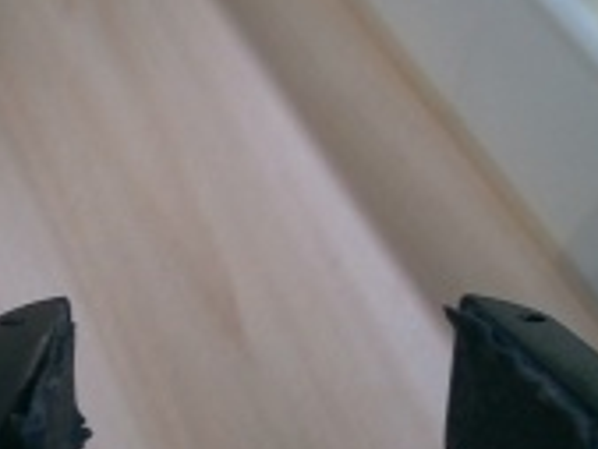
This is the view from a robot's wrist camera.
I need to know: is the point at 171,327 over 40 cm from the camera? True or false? false
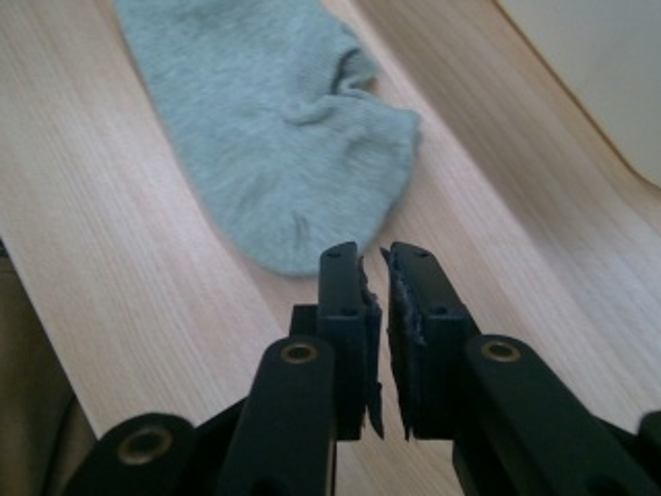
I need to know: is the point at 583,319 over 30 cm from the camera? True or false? false
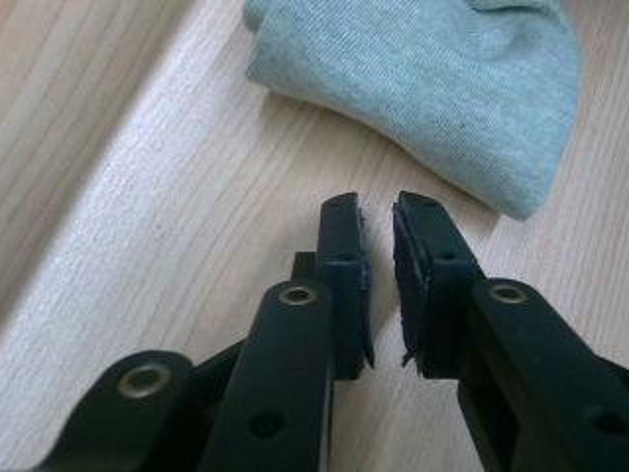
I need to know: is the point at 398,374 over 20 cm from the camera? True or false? false
